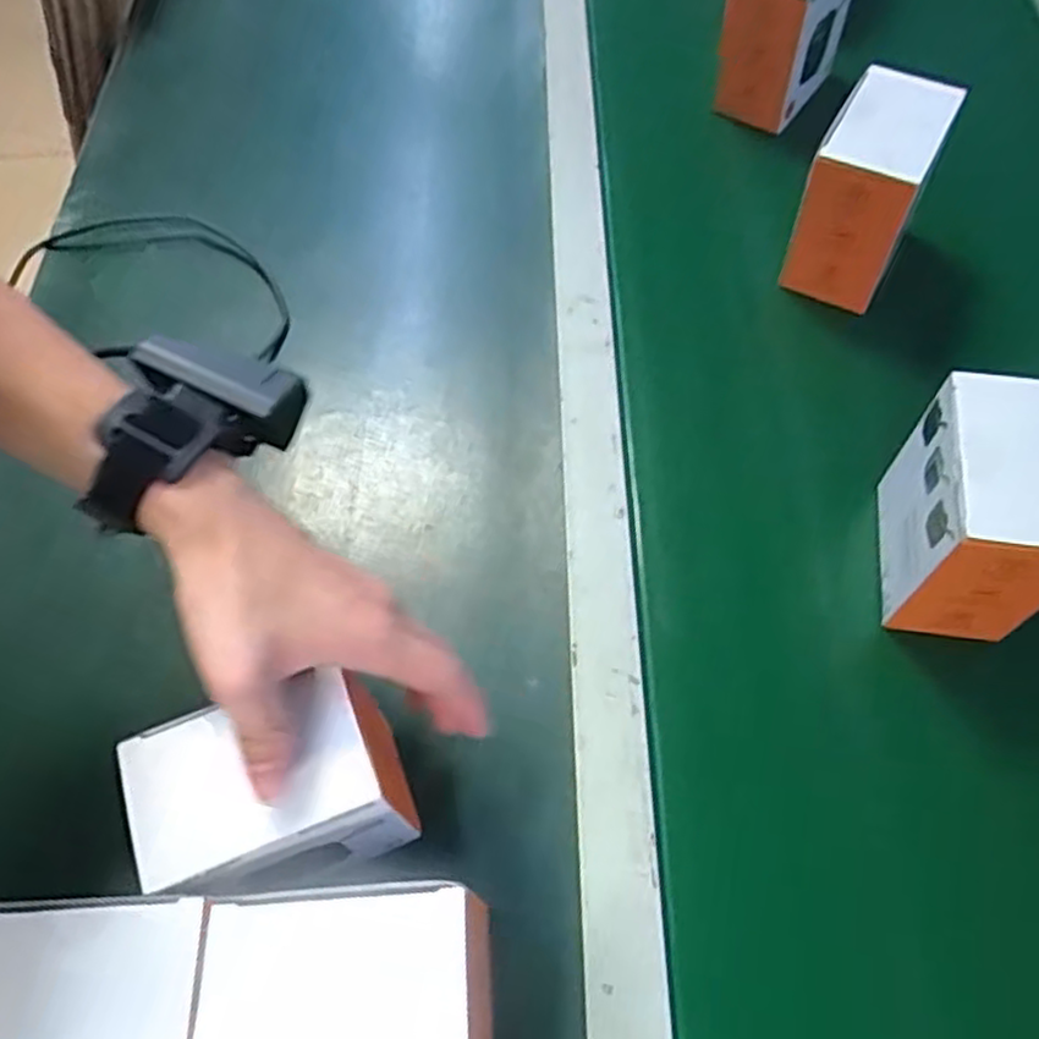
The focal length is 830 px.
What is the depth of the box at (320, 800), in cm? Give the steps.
Edges: (125, 809), (399, 754)
Physical size ≈ 12.8 cm
Size in the image = √((399 - 125)² + (809 - 754)²) = 279 px
Depth = focal length · physical size / size in the image = 830 · 12.8 / 279 = 38.1 cm
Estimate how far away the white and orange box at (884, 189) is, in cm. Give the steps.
Edges: (915, 74), (812, 298)
Physical size ≈ 16.4 cm
Size in the image = √((915 - 812)² + (298 - 74)²) = 247 px
Depth = focal length · physical size / size in the image = 830 · 16.4 / 247 = 55.1 cm
